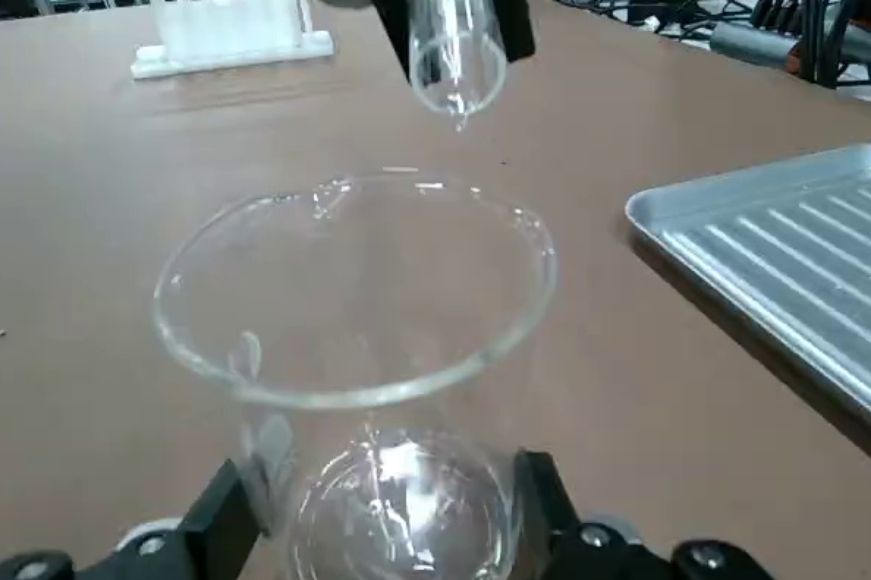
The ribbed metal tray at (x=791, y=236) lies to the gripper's right.
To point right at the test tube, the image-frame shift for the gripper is up.
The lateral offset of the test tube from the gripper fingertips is 17 mm right.
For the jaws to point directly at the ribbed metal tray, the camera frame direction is up.
